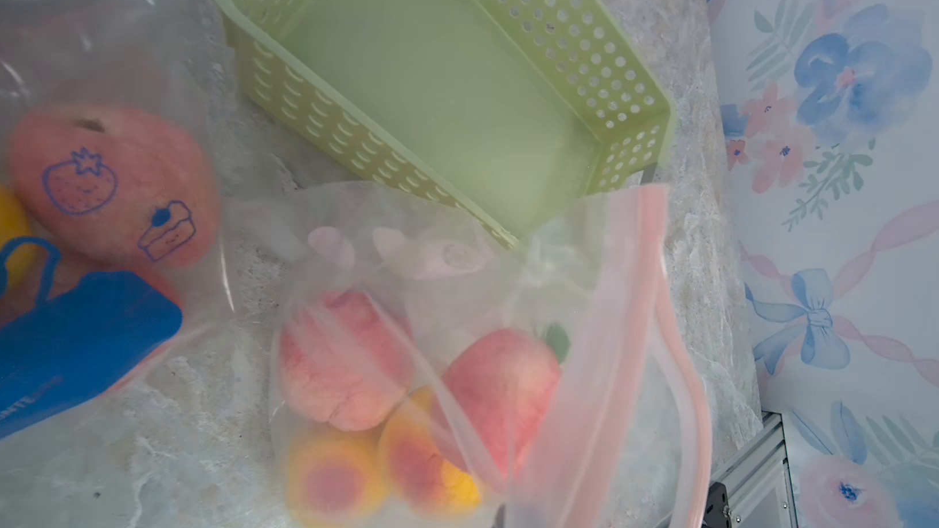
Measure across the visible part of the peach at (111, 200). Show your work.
Real span ≈ 5.1 cm
Opposite edges: (107, 262), (119, 107)
Span in pixels = sqrt((119 - 107)^2 + (262 - 107)^2) = 155 px
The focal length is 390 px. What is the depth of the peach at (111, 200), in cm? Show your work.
Distance from the camera = focal length * real span / span in pixels = 390 * 5.1 / 155 = 12.8 cm
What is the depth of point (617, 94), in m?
0.366
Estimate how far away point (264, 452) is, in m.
0.233
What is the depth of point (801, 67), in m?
0.536
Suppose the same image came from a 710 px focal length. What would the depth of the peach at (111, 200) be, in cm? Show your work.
Distance from the camera = focal length * real span / span in pixels = 710 * 5.1 / 155 = 23.4 cm
